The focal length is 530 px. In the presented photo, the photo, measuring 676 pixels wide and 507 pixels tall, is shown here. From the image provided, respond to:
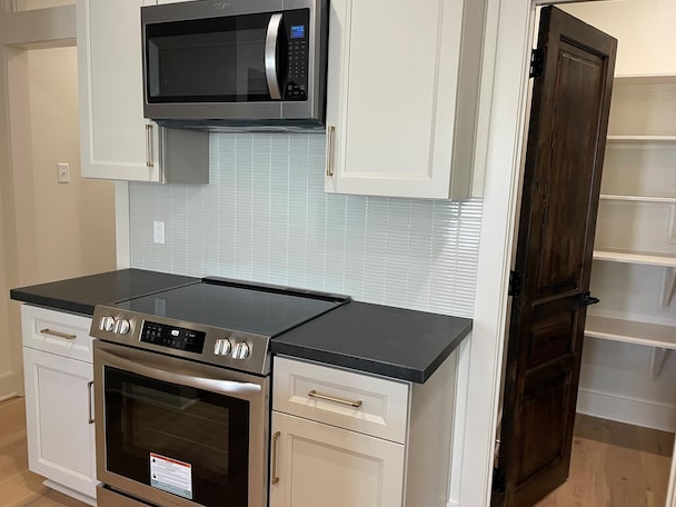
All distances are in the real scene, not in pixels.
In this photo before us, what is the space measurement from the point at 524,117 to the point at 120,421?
185 centimetres

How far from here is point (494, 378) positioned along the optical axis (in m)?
2.01

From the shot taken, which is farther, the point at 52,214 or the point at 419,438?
the point at 52,214

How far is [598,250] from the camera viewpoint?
295cm

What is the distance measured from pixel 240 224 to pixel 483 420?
134 cm

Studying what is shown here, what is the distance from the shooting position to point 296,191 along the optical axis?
229 cm

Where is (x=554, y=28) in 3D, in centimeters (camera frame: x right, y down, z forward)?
(80, -83, 194)

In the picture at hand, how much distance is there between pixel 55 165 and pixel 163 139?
1.48 m

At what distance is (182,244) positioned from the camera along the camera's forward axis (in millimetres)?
2590

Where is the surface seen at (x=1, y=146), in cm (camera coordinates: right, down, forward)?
(-191, -61, 301)

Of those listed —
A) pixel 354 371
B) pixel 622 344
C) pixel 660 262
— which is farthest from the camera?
pixel 622 344

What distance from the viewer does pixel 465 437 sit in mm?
2077

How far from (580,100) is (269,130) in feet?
4.23

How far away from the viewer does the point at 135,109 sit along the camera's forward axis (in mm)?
2185

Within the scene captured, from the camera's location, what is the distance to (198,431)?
1797 millimetres

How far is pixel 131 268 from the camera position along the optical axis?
8.99 feet

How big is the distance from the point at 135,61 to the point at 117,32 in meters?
0.15

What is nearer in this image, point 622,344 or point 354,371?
point 354,371

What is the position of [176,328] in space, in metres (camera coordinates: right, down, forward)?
(-0.55, 0.25, 1.79)

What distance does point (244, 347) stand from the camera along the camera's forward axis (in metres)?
1.67

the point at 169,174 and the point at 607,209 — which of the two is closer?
the point at 169,174

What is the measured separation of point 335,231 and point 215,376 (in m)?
0.81

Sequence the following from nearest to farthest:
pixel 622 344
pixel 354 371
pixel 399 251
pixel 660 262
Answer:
pixel 354 371
pixel 399 251
pixel 660 262
pixel 622 344
